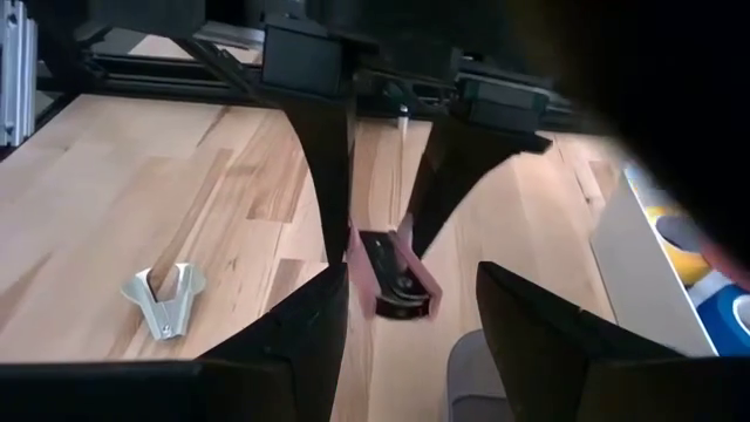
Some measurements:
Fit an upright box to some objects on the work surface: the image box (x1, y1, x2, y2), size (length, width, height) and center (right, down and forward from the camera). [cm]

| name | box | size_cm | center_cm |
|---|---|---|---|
| silver metal staple remover | [122, 263, 206, 340] | [4.9, 4.6, 2.6] | [-15.0, 6.9, 28.3] |

